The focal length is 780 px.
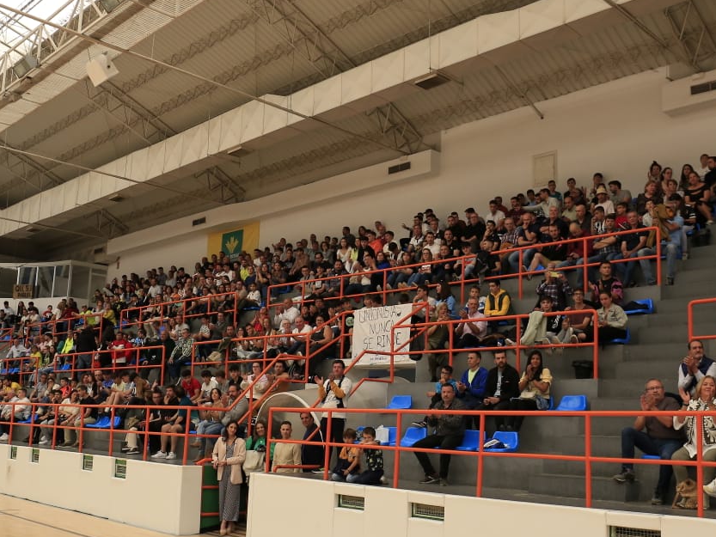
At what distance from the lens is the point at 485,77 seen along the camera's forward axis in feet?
53.4

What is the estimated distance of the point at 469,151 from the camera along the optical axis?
56.8 feet

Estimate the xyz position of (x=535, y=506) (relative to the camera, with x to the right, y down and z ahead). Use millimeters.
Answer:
(1504, 2012, 6425)

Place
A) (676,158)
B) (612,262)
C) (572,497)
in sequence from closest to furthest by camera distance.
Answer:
(572,497)
(612,262)
(676,158)

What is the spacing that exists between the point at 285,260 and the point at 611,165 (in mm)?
8363

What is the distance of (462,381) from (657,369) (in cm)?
230

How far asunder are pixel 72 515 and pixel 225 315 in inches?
269

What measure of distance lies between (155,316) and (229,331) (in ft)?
15.2

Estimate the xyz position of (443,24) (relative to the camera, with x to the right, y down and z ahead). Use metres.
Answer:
(1.69, -4.76, 15.48)

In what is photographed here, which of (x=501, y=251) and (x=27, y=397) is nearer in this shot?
(x=501, y=251)

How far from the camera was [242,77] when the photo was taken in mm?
18793

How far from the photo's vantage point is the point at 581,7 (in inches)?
472

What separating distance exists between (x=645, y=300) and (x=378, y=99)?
7133 mm

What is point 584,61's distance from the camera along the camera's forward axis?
14894 mm

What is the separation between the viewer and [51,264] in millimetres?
30443

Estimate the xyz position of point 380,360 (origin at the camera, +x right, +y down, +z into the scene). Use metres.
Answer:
(0.36, 1.46, 12.25)

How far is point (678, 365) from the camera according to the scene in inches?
337

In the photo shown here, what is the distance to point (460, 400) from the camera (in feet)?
30.4

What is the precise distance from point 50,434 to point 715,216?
12823 mm

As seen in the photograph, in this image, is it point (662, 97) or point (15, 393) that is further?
point (15, 393)

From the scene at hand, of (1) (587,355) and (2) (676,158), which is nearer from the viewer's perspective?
(1) (587,355)

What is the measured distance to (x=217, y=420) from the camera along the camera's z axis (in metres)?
12.4

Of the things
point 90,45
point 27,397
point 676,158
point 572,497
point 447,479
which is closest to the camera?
point 572,497
